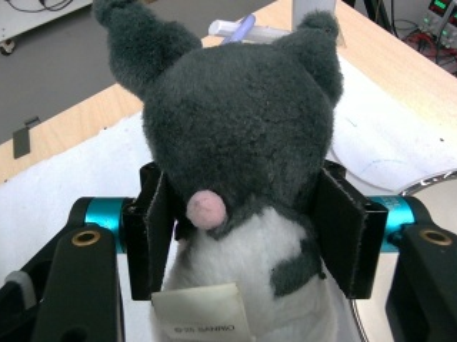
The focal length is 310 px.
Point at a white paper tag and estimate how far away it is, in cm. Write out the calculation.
Pixel: (203, 314)
Endpoints: (156, 312), (244, 312)
Size in pixels = 244 - 156 = 88 px
Actual size: about 2.2 cm
Depth = focal length * actual size / size in pixels = 310 * 2.2 / 88 = 7.8 cm
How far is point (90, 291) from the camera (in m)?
0.05
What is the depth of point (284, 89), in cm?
8.3
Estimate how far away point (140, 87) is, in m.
0.10
